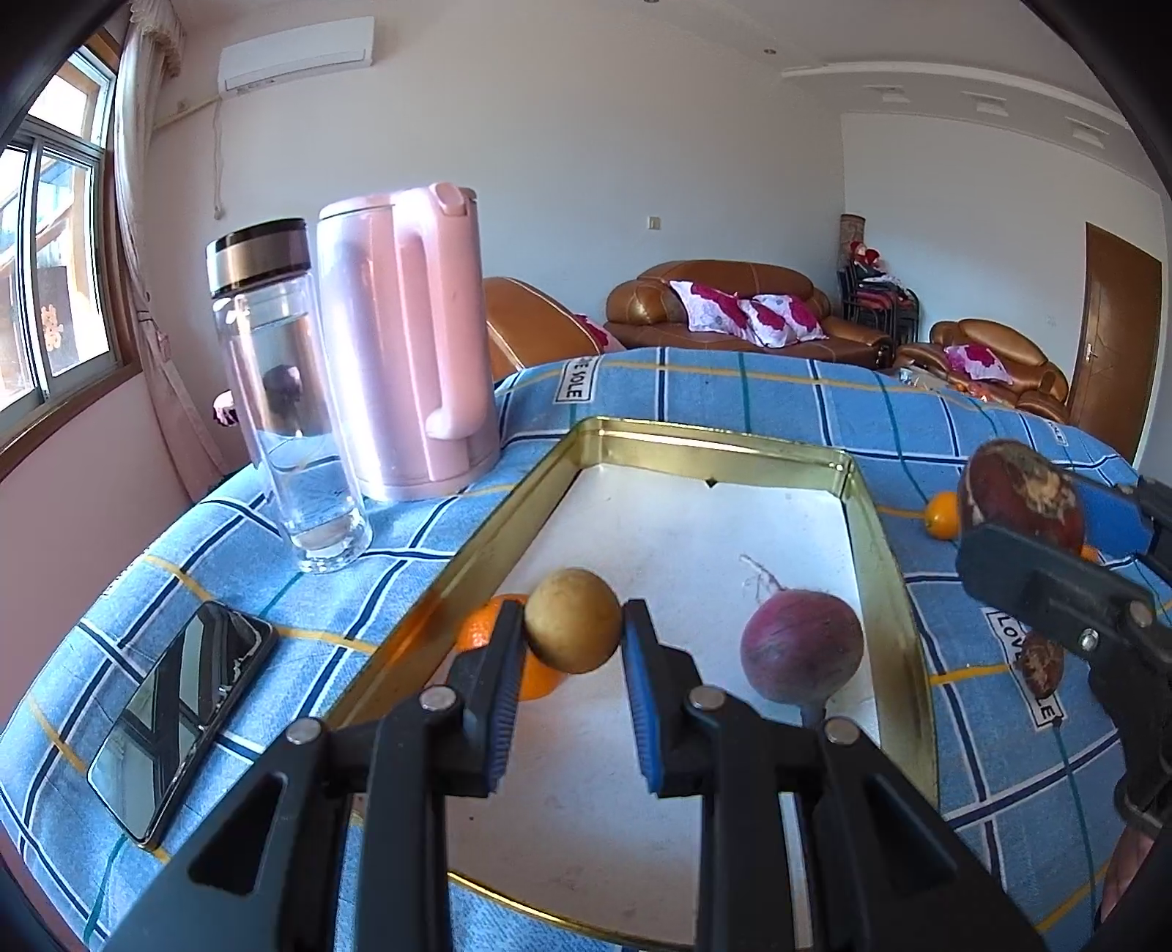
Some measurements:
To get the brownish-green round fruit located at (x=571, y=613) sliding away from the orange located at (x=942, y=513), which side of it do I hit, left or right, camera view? Right
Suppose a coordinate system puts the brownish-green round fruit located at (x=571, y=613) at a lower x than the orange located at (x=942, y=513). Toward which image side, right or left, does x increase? Right
